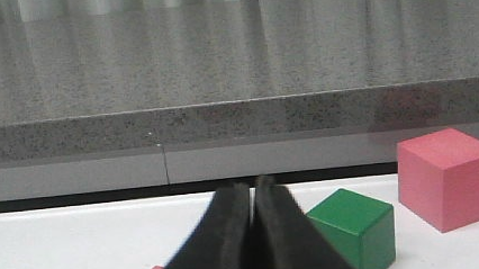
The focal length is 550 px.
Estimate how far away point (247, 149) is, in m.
0.569
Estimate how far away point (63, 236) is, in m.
0.528
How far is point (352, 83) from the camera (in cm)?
55.1
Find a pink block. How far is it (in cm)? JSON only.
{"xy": [448, 170], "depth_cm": 44.8}
